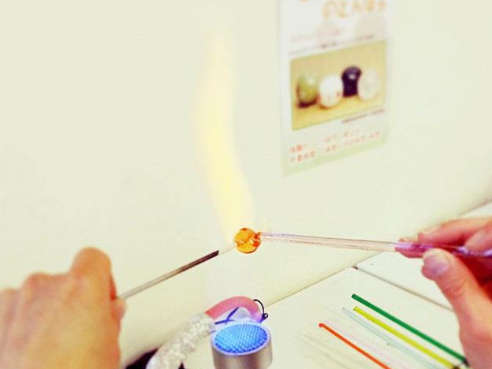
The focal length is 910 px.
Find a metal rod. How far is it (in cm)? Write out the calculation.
Position in the image: (174, 273)
Opposite edges: (117, 298), (234, 244)
Size in the image = sqrt((234 - 117)^2 + (298 - 244)^2) = 129 px
True size: about 8.9 cm
Depth = focal length * true size / size in the image = 910 * 8.9 / 129 = 62.8 cm
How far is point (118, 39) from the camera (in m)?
0.671
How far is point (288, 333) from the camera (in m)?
0.807
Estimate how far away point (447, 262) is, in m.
0.592
